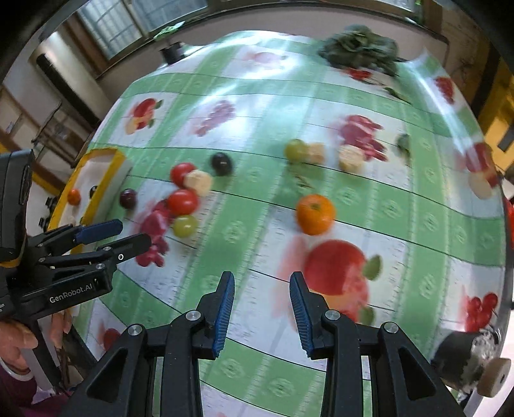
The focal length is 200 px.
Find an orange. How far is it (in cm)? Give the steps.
Position in the image: (314, 209)
Opposite edges: (316, 194), (316, 234)
Size in the image = 234 - 194 = 40 px
True size ≈ 3.4 cm
Depth = focal length · true size / size in the image = 200 · 3.4 / 40 = 17.0 cm
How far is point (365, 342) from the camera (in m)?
0.06
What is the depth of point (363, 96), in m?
0.24
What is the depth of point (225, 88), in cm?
30.6
